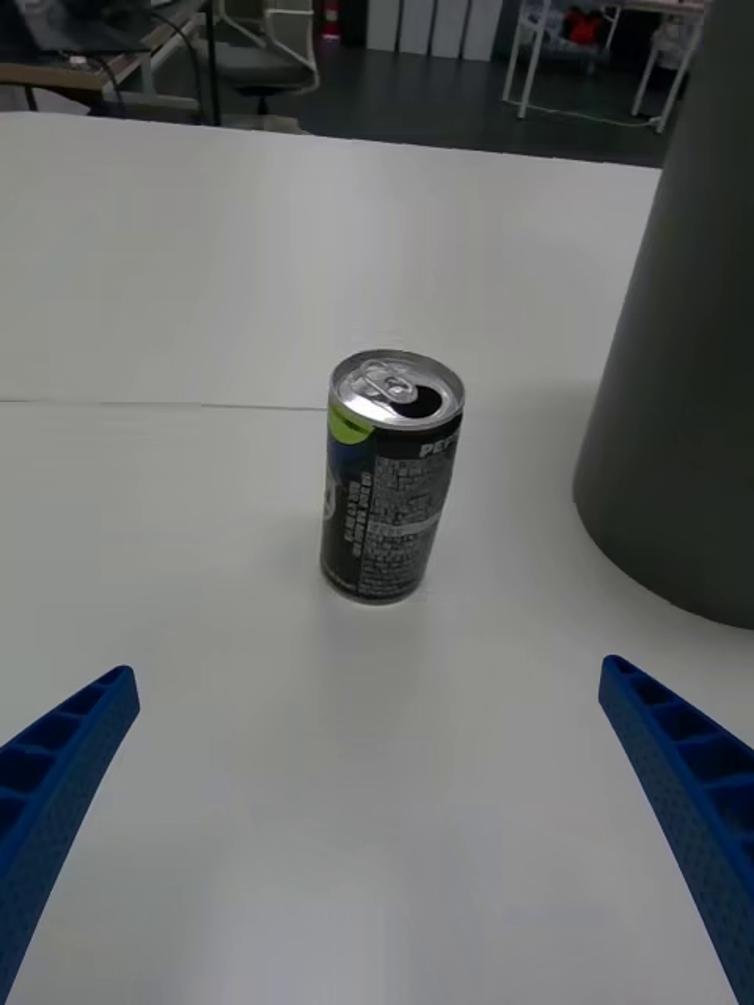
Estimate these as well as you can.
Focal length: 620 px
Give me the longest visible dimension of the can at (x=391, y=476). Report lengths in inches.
~4.5 in
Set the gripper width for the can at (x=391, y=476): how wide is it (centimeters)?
~5.0 cm
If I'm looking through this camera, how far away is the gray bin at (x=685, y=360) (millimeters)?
~247 mm
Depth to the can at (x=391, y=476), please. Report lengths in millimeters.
~233 mm
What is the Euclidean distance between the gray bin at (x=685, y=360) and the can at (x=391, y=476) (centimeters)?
~12.9 cm
